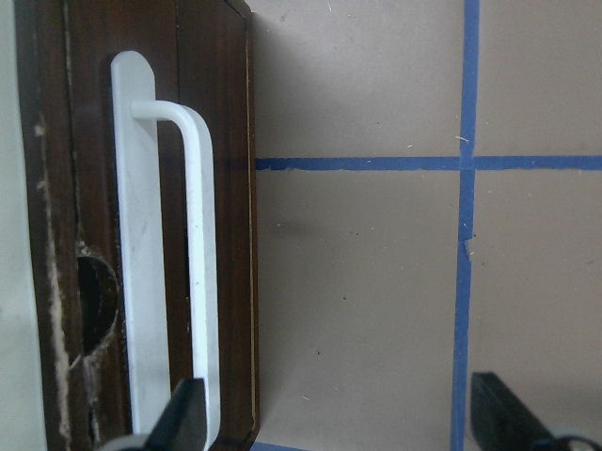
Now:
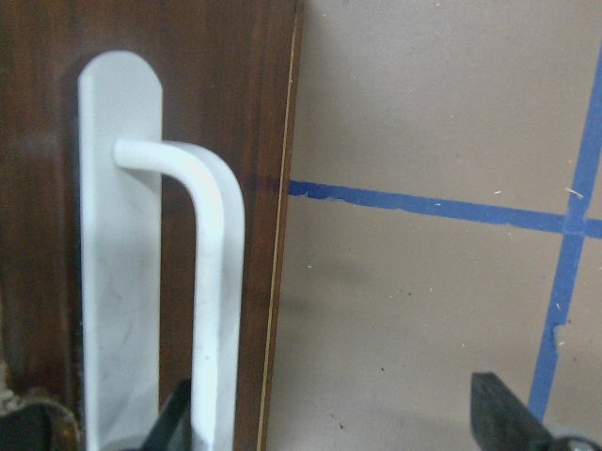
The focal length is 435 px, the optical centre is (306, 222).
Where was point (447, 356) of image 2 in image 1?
[391, 278]
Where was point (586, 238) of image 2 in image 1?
[476, 171]
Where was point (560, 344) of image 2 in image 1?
[471, 254]
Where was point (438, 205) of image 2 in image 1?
[369, 162]
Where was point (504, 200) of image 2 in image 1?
[415, 151]
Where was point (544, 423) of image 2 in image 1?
[469, 318]
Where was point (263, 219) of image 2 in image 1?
[238, 185]
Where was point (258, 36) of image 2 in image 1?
[220, 46]
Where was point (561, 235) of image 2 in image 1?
[458, 171]
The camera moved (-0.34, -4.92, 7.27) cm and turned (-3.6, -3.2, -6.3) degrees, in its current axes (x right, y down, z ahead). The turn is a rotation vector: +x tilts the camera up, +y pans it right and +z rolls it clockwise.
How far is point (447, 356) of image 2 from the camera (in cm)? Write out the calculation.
In image 1: (391, 278)
Lens distortion: small
Without the rotation = (391, 278) rotated by (3.6, 3.2, 6.3) degrees = (411, 261)
Parallax in y = 261 - 356 = -95 px
Pixels from centre = 261 - 222 = 39 px
Depth = (focal length · move down - pixels from centre · move ahead) / parallax = (435 · (-4.92) - 39 · 7.27) / (-95) = (-2140.2 - 283.53) / (-95) = -2423.73 / (-95) = 25.5 cm
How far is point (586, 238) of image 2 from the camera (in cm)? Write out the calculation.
In image 1: (476, 171)
Lens distortion: small
Without the rotation = (476, 171) rotated by (3.6, 3.2, 6.3) degrees = (512, 163)
Parallax in y = 163 - 238 = -75 px
Pixels from centre = 163 - 222 = -59 px
Depth = (focal length · move down - pixels from centre · move ahead) / parallax = (435 · (-4.92) - (-59) · 7.27) / (-75) = (-2140.2 - (-428.93)) / (-75) = -1711.27 / (-75) = 22.8 cm
